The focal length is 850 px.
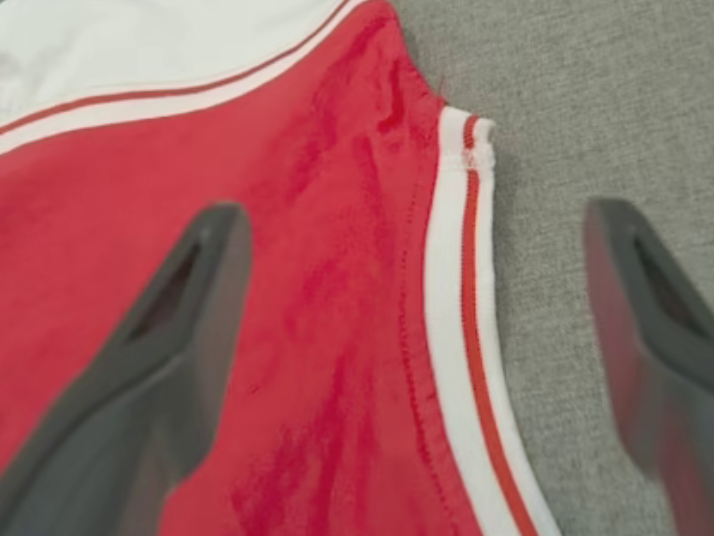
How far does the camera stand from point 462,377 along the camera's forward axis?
19.8 centimetres

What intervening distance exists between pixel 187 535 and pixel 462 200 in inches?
3.97

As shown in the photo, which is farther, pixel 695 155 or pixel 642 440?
pixel 695 155

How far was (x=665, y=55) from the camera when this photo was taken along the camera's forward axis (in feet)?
0.712

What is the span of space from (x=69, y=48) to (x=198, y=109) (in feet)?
0.220

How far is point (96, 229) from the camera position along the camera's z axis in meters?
0.265

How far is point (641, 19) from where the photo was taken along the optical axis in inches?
8.87

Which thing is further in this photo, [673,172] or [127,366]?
[673,172]

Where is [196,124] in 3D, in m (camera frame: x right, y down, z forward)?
(-0.050, -0.045, 0.267)

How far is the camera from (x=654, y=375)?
0.082 meters

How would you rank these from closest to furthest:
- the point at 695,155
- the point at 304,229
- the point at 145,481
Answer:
the point at 145,481 < the point at 695,155 < the point at 304,229

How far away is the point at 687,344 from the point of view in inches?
3.24

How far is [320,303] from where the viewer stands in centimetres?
22.2

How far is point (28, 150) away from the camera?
287 mm

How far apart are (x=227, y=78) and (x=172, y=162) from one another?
38 millimetres

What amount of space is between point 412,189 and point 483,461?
0.227ft

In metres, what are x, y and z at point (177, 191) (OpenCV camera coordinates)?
(-0.054, -0.023, 0.259)

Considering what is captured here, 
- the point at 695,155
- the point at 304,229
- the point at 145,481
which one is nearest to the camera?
the point at 145,481

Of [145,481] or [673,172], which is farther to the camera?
[673,172]

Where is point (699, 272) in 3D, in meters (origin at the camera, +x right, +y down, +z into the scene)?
(0.077, 0.001, 0.189)

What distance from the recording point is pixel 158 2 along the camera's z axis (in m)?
0.308

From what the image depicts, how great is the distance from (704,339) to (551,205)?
0.131 m

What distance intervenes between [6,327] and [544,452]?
16.7 centimetres
